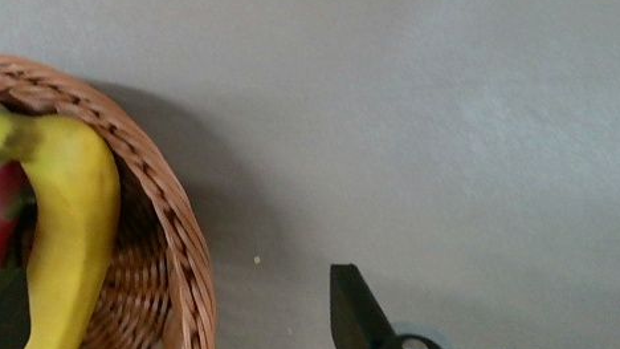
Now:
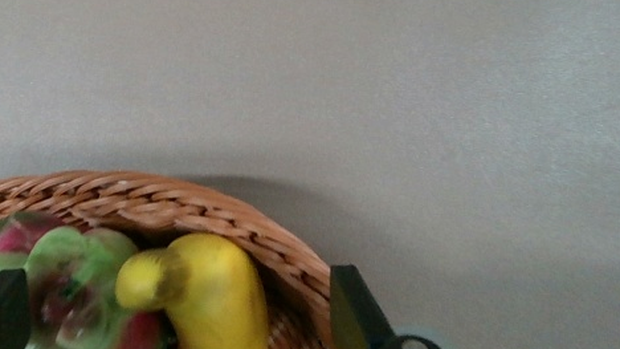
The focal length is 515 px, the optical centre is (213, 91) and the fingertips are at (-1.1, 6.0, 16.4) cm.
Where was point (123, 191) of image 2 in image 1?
[15, 73]
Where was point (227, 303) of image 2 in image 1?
[74, 170]
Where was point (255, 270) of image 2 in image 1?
[109, 155]
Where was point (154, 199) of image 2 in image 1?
[38, 84]
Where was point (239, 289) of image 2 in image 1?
[87, 163]
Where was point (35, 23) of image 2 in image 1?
out of view
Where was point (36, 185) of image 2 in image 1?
out of view
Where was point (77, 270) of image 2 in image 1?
out of view
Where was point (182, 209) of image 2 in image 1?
[58, 95]
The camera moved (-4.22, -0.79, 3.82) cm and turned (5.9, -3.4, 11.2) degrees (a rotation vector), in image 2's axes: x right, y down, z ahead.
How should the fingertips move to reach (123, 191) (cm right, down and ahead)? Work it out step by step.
In image 1: (15, 73)
Lens distortion: small
With the camera's turn undone = (15, 73) rotated by (-5.9, 3.4, -11.2) degrees = (54, 161)
Parallax in x = 54 − 123 = -69 px
Pixels from centre = 54 − 213 = -159 px
Depth = (focal length × move right − pixels from centre × move ahead) / parallax = (515 × (-4.22) − (-159) × 3.82) / (-69) = (-2173.3 − (-607.38)) / (-69) = -1565.92 / (-69) = 22.7 cm
Right of the camera = (x − centre x) × depth / focal length = (123 − 213) × 22.7 / 515 = -4.0 cm
Down from the camera = (y − centre y) × depth / focal length = (191 − 91) × 22.7 / 515 = 4.4 cm
From the fingertips = (right, down, depth) − fingertips = (-4.0, 4.4, 22.7) − (-1.1, 6.0, 16.4) = (-2.9, -1.6, 6.3) cm
Between the fingers? no
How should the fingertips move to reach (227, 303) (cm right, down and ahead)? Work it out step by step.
In image 1: (74, 170)
Lens distortion: small
With the camera's turn undone = (74, 170) rotated by (-5.9, 3.4, -11.2) degrees = (127, 247)
Parallax in x = 127 − 227 = -100 px
Pixels from centre = 127 − 213 = -86 px
Depth = (focal length × move right − pixels from centre × move ahead) / parallax = (515 × (-4.22) − (-86) × 3.82) / (-100) = (-2173.3 − (-328.52)) / (-100) = -1844.78 / (-100) = 18.4 cm
Right of the camera = (x − centre x) × depth / focal length = (227 − 213) × 18.4 / 515 = 0.5 cm
Down from the camera = (y − centre y) × depth / focal length = (303 − 91) × 18.4 / 515 = 7.6 cm
From the fingertips = (right, down, depth) − fingertips = (0.5, 7.6, 18.4) − (-1.1, 6.0, 16.4) = (1.6, 1.6, 2.0) cm
Between the fingers? no
